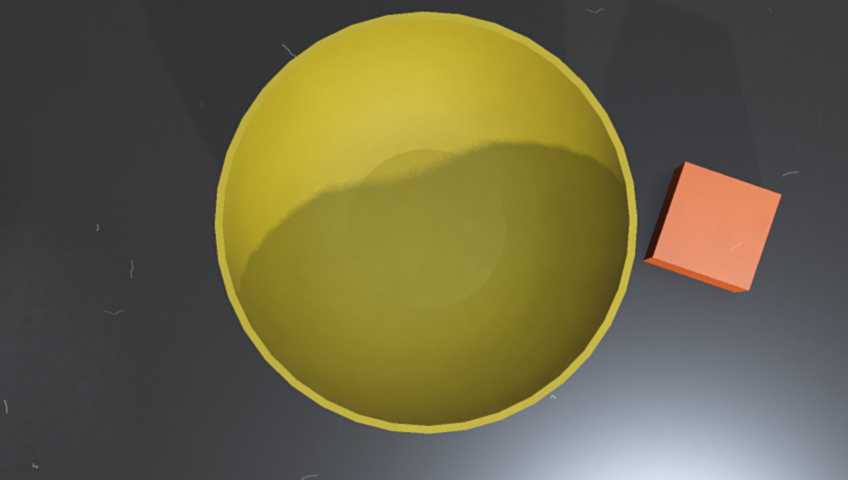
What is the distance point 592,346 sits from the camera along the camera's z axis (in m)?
0.900

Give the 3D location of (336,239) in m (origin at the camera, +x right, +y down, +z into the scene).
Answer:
(-0.037, 0.000, 0.959)

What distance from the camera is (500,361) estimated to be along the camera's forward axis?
93.9cm

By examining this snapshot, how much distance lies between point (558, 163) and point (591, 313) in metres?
0.068

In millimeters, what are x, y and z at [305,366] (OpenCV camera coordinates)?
(-48, 51, 919)

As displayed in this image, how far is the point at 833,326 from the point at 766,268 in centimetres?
3.8

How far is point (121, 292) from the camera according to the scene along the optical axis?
0.963 metres

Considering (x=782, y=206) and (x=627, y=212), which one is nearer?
(x=627, y=212)

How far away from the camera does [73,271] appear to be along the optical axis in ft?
3.161

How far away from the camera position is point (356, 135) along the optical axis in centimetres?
95.7

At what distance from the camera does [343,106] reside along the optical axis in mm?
946

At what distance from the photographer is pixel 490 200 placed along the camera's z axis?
960mm

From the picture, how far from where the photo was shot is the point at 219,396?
37.84 inches

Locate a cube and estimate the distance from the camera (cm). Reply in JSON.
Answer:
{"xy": [712, 227], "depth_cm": 92.2}

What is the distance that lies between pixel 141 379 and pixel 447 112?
0.566 ft

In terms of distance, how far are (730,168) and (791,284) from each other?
5.6 centimetres
